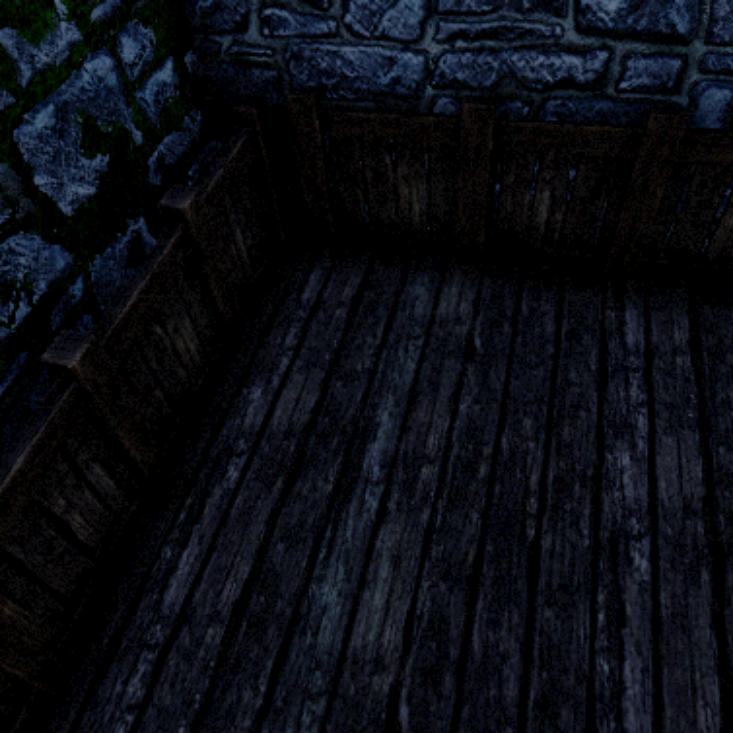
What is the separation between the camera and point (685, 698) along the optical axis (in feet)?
8.24

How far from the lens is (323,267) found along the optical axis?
13.9 ft

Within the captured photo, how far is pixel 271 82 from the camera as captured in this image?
3562 mm

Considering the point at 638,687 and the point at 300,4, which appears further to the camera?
the point at 300,4

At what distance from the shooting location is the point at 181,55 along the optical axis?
3.38 m

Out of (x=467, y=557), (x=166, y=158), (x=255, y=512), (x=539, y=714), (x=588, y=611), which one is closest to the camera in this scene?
(x=539, y=714)

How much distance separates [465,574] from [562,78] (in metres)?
2.48

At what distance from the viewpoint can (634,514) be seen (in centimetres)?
299

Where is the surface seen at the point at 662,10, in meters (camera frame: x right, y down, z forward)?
(1.34, -1.62, 2.80)

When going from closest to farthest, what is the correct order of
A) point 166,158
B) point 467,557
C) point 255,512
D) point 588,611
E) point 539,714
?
point 539,714 → point 588,611 → point 467,557 → point 255,512 → point 166,158

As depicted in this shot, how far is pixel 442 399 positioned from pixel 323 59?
1.99 meters

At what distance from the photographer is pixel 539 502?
3070mm

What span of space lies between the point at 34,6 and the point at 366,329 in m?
2.31

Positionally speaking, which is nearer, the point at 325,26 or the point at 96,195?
the point at 96,195

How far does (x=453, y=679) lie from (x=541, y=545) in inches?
28.3

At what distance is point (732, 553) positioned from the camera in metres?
2.85

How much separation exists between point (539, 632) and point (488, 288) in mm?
2084

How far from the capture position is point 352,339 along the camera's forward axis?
3812 mm

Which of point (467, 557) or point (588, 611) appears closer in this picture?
point (588, 611)

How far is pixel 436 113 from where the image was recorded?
346 cm

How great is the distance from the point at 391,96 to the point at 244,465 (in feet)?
7.20

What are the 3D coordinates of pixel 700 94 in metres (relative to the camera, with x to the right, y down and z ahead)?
(1.63, -1.33, 3.04)

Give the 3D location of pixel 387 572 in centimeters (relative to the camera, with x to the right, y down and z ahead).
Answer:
(9, 94, 290)
